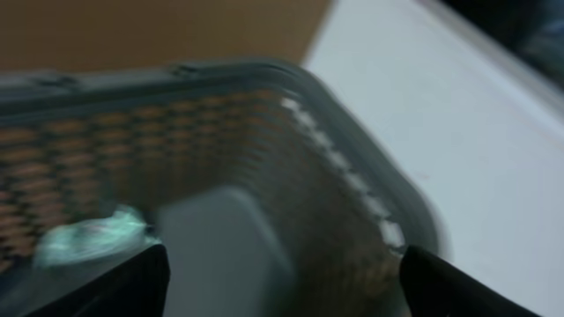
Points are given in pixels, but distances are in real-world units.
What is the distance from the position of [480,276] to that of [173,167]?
0.52m

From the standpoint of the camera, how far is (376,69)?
0.53 m

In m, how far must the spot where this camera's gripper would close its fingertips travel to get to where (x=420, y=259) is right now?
0.04

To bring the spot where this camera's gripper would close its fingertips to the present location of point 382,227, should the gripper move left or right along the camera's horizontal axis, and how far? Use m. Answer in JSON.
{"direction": "right", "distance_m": 0.113}

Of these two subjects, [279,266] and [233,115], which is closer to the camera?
[233,115]

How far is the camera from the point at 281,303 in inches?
16.76

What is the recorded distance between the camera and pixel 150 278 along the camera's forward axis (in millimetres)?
83

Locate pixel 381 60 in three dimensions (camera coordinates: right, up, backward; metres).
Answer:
(0.176, 0.180, -0.520)

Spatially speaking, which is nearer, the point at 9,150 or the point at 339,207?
the point at 9,150

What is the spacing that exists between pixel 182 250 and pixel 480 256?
474 mm

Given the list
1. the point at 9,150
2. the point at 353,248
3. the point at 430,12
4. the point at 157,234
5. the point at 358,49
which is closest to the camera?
the point at 9,150

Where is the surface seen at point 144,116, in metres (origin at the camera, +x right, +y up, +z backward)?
(-0.147, 0.044, -0.298)

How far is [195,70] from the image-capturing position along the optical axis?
297mm

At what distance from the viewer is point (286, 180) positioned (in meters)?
0.45

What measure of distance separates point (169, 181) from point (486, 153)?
467 millimetres

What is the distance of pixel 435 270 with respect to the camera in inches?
2.94

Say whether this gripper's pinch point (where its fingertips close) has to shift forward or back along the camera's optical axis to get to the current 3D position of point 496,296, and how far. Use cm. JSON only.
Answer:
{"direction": "back", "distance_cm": 3.4}

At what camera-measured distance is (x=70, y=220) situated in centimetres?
35.0

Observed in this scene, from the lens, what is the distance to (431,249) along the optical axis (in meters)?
0.27

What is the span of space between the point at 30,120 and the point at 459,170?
21.44 inches

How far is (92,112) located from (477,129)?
0.49 m

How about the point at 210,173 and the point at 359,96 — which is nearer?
the point at 210,173

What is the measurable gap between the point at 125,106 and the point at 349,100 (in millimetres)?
436

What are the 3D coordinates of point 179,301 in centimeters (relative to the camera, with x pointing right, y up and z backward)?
(-14.1, -19.1, -38.0)

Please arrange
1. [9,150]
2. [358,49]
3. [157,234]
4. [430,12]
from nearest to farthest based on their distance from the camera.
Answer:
[9,150] < [157,234] < [430,12] < [358,49]

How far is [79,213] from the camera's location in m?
0.35

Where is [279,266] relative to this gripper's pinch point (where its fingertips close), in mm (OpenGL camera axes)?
(-7, -140, -367)
